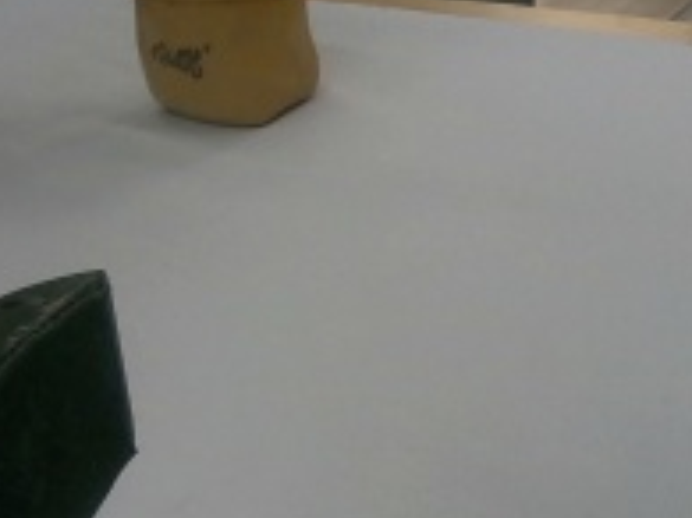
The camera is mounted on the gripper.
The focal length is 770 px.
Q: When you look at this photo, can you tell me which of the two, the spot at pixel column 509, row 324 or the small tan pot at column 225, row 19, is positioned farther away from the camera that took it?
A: The small tan pot at column 225, row 19.
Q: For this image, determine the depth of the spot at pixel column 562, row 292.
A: 0.240 m.
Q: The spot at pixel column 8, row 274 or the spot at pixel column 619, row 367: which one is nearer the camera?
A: The spot at pixel column 619, row 367.
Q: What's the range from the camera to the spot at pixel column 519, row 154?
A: 0.324 m.
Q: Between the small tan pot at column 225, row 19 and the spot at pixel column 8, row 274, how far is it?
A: 0.143 m.
